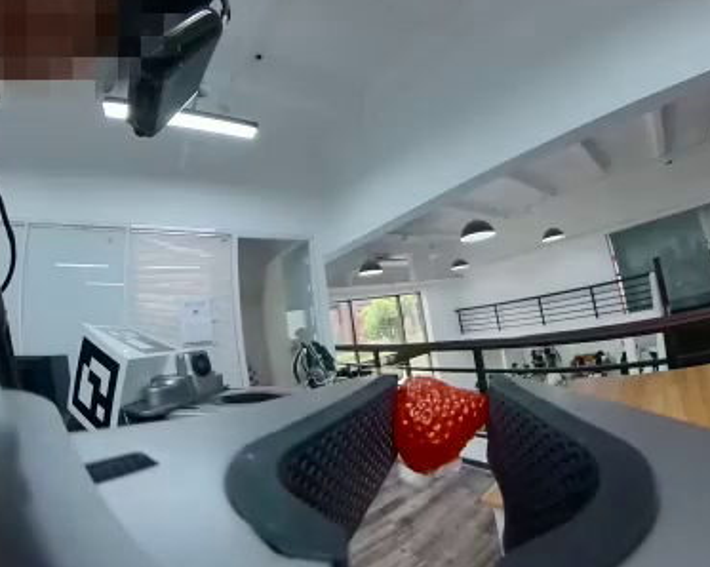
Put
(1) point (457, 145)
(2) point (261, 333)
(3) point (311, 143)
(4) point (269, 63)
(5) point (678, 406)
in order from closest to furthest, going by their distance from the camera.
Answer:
(5) point (678, 406)
(1) point (457, 145)
(4) point (269, 63)
(3) point (311, 143)
(2) point (261, 333)

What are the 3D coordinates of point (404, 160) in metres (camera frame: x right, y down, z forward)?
(0.420, -1.136, 2.494)

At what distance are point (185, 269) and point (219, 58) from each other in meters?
2.082

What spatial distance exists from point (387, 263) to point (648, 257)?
6156mm

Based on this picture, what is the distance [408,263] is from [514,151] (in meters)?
5.744

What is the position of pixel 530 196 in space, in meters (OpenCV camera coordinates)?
(3.883, -1.932, 5.454)

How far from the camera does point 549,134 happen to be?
1.299 meters

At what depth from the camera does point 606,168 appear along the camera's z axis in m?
4.277

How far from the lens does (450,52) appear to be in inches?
76.19

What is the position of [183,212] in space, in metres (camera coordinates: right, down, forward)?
(-1.927, -0.722, 3.104)

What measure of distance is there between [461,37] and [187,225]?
130.52 inches

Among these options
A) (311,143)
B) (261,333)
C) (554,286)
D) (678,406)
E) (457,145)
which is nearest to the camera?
(678,406)

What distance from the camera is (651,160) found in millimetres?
3537

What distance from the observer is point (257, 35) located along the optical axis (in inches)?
79.99

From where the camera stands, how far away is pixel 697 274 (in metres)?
3.320

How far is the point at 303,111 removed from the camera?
3.023 m

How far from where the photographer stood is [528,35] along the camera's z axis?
51.59 inches

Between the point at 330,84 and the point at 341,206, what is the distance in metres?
1.404

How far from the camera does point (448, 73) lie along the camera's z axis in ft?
6.490

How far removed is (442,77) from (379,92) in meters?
0.918

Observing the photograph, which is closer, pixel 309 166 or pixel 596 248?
pixel 309 166

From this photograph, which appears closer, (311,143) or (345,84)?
(345,84)

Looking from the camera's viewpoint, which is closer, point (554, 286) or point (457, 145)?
point (457, 145)
